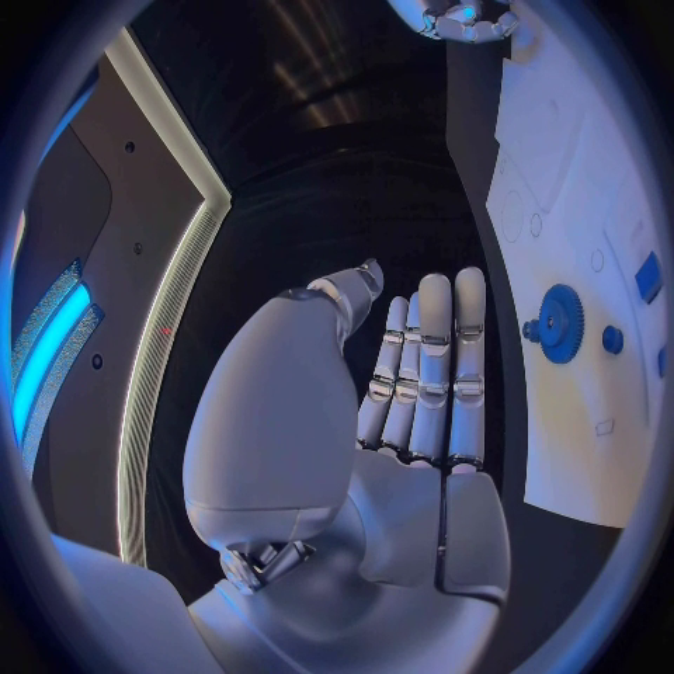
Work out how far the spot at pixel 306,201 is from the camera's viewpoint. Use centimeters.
about 102.7 centimeters
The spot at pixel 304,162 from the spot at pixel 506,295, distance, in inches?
about 58.4 inches
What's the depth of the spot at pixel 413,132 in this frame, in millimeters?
about 856 millimeters
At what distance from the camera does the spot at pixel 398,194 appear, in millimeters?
about 827 millimeters
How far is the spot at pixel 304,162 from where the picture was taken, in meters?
about 1.189 meters
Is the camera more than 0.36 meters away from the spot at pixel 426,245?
yes
